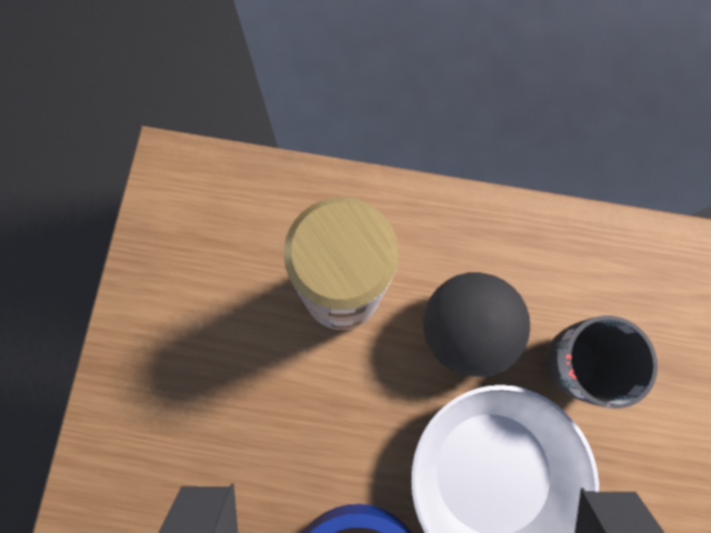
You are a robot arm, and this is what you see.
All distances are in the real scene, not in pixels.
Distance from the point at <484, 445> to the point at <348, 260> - 0.185 m
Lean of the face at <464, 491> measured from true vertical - 90°
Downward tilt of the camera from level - 79°
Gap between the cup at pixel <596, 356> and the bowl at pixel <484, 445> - 0.010 m
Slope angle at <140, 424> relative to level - 0°
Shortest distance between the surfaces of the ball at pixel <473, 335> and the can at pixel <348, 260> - 0.029 m
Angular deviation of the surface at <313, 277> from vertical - 90°
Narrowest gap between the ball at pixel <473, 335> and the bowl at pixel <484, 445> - 0.006 m
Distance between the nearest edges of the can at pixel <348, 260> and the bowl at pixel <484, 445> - 0.073 m
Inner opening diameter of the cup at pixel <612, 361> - 0.049 m
